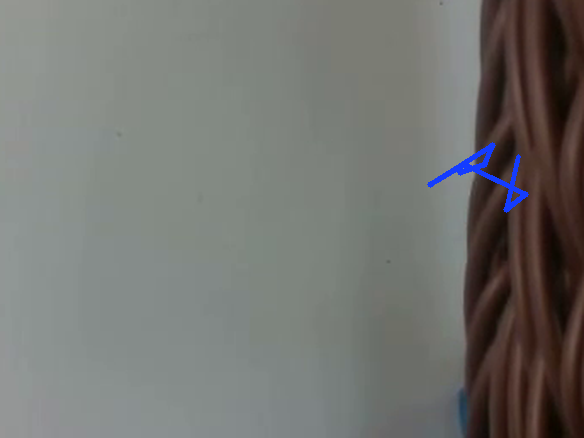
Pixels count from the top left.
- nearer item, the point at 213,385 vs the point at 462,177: the point at 213,385
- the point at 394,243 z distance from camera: 33.7 cm
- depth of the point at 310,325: 32.1 cm
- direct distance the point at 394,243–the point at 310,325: 4.0 cm
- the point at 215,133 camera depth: 30.4 cm
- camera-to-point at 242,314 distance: 30.8 cm
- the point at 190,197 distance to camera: 30.0 cm
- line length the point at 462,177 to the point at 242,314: 9.3 cm
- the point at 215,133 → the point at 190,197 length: 2.0 cm
